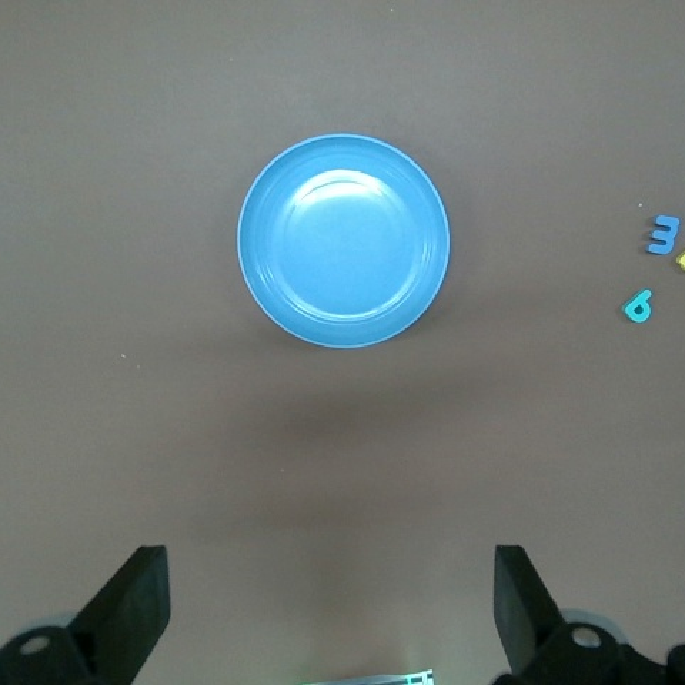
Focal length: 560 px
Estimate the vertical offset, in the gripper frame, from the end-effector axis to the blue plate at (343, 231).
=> up by 14.2 cm
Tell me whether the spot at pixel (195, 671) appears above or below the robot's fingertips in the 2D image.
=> below
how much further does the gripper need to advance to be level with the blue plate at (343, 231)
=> 38.0 cm
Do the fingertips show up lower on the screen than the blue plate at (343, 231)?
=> yes
